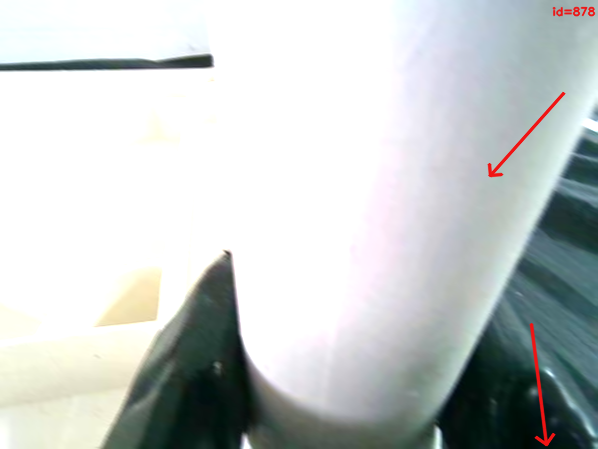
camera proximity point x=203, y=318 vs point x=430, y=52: point x=430, y=52
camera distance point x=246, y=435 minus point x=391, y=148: 1 inch
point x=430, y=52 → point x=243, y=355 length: 2 inches
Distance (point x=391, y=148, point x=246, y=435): 2 inches
